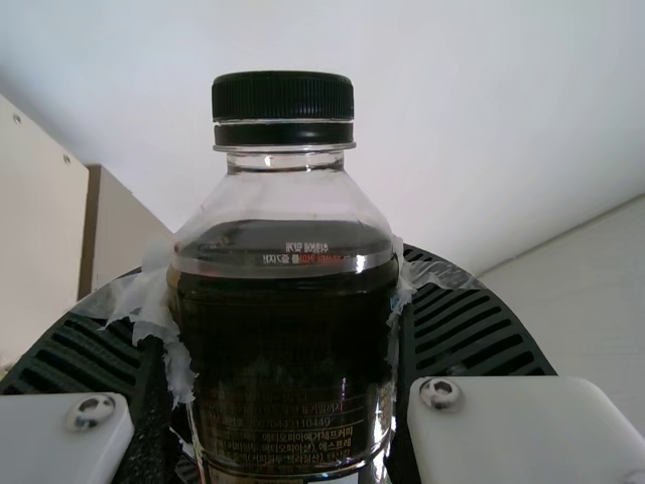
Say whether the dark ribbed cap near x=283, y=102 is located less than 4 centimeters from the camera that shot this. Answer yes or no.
No.
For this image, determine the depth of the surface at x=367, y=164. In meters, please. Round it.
0.87 meters, roughly.
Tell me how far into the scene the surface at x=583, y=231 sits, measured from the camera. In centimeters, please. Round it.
118 centimeters, roughly.
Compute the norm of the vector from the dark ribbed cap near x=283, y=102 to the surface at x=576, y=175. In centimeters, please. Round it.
Just about 111 centimeters.
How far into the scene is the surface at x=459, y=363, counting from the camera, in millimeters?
Close to 78 millimeters.
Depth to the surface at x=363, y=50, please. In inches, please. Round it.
25 inches, roughly.
